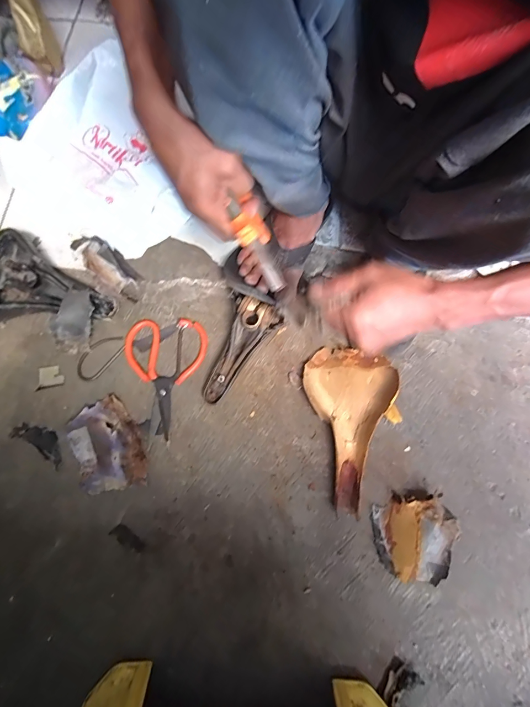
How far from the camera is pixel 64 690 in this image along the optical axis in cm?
41.6

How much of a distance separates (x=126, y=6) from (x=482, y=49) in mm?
276

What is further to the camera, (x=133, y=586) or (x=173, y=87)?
(x=133, y=586)

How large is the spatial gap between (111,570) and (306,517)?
0.270m

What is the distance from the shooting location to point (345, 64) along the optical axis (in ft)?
0.913

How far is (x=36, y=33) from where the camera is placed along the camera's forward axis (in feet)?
2.068

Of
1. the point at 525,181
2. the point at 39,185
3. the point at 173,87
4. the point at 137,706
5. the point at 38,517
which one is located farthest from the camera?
the point at 39,185

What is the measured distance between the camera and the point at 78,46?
2.447ft

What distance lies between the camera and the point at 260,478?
1.655 feet

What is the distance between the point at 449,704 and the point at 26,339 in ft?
2.550

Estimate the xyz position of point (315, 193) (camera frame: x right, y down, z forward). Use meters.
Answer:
(0.069, -0.220, 0.473)

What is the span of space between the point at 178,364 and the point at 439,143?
0.433 meters

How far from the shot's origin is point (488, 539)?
0.487 metres

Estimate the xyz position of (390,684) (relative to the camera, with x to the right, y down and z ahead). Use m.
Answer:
(0.158, 0.416, 0.434)

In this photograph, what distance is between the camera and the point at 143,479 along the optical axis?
1.611 ft

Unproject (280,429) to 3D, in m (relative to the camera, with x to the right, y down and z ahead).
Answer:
(0.023, 0.116, 0.525)

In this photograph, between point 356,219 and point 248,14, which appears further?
point 356,219

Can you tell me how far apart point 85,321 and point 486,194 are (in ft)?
1.716

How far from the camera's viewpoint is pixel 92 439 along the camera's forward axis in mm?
495

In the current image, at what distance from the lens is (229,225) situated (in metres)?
0.368

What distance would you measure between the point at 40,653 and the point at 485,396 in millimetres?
704

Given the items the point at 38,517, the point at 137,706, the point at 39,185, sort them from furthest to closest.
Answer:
the point at 39,185
the point at 38,517
the point at 137,706

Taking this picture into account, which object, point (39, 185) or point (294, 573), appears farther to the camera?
point (39, 185)
